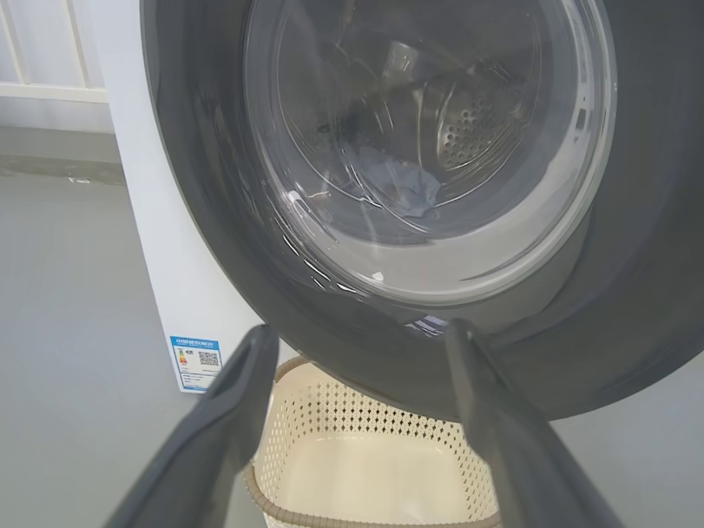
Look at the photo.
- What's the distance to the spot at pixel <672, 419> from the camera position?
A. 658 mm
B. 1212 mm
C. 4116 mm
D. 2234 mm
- A
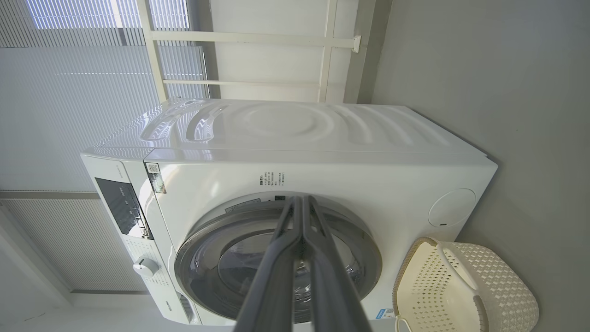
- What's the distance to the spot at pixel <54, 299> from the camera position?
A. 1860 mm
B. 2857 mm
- A
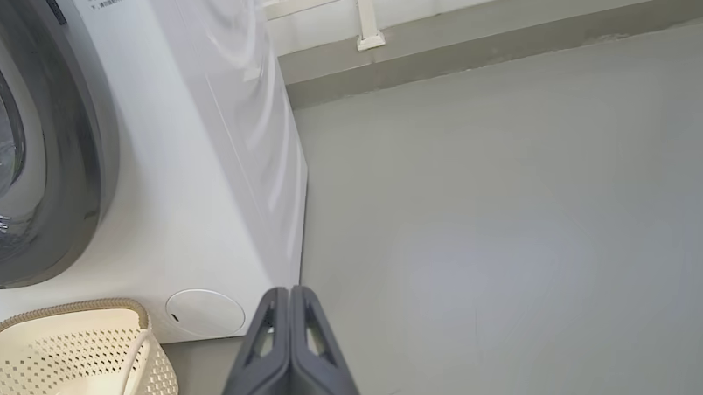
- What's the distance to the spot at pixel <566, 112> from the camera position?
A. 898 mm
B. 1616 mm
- A
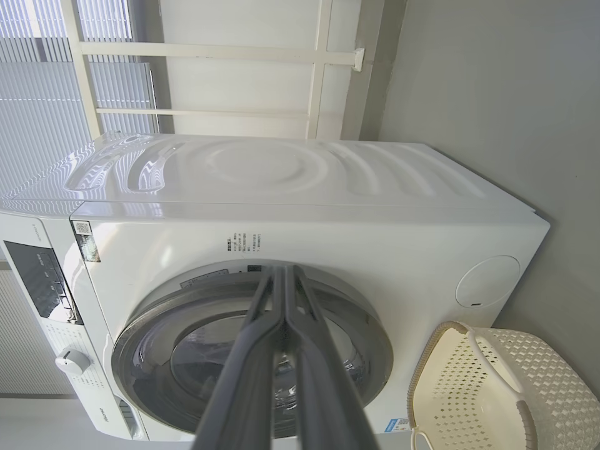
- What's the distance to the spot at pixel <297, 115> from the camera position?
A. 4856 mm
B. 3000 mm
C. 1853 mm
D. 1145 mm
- D
